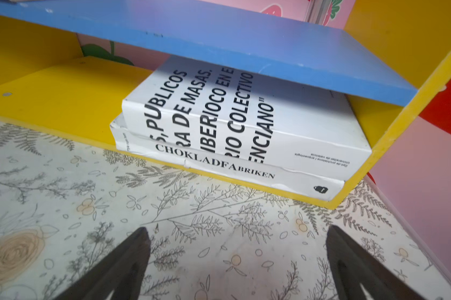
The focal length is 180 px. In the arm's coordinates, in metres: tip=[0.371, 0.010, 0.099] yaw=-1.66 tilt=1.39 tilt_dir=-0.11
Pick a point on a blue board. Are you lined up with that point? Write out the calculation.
Blue board: pixel (206, 33)
Spot straight below the gripper: (222, 291)
Error right in the image ~ -0.034 m
Error up in the image ~ 0.127 m
Image right, in the arm's axes = (cos(yaw), sin(yaw)) = (cos(-1.66), sin(-1.66)) = (-0.089, -0.996)
Image up, in the arm's axes = (-sin(yaw), cos(yaw)) = (0.996, -0.089)
Move = error right * image right + error up * image up = -0.034 * (-0.089, -0.996) + 0.127 * (0.996, -0.089) = (0.130, 0.023) m
Target = tip + move = (0.371, 0.010) + (0.130, 0.023) = (0.501, 0.033) m
Distance to move = sqrt(0.130**2 + 0.023**2) = 0.132 m
Lined up (within 0.02 m)? 0.132 >= 0.02, so no
